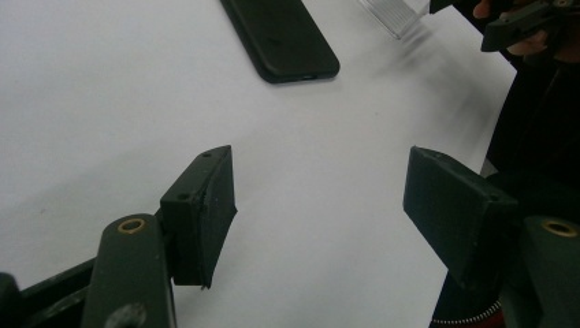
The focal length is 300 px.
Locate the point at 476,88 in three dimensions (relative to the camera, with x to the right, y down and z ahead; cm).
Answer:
(23.8, -9.7, 37.6)

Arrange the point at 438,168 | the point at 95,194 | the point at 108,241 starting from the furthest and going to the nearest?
1. the point at 95,194
2. the point at 438,168
3. the point at 108,241

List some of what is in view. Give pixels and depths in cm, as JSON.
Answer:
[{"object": "black phone", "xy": [281, 34], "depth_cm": 22.9}]

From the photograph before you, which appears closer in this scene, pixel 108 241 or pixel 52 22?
pixel 108 241

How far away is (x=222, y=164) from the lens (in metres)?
0.092

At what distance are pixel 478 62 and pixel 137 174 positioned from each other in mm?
461

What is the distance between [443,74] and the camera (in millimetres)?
351

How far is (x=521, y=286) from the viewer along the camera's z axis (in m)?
0.066

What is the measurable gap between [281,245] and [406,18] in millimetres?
344

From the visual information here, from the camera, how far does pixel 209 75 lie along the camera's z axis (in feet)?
0.635

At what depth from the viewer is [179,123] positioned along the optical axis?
0.169 m

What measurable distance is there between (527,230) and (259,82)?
178mm

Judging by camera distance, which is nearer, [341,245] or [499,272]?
[499,272]

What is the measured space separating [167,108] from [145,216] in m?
0.112

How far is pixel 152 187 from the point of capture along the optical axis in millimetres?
147

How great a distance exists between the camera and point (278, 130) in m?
0.199

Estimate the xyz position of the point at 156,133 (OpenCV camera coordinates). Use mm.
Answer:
(-72, -17, 160)

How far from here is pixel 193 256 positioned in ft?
0.236
